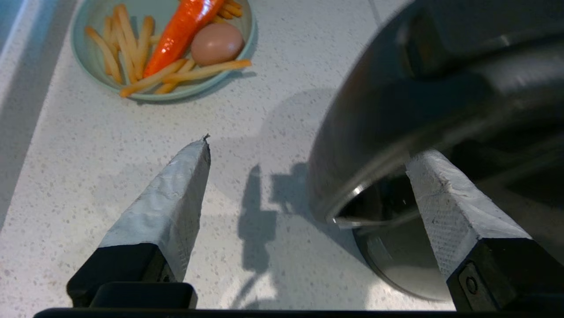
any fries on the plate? Yes, there are fries on the plate.
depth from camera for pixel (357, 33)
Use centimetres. 37 cm.
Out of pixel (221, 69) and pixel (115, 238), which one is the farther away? Pixel (221, 69).
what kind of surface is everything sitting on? A white speckled countertop.
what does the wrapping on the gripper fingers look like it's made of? It looks like silvery-grey tape.
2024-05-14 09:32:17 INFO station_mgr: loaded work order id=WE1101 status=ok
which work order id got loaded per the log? WE1101
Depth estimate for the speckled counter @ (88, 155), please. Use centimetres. 28 cm.
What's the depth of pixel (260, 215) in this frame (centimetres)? 27 cm.
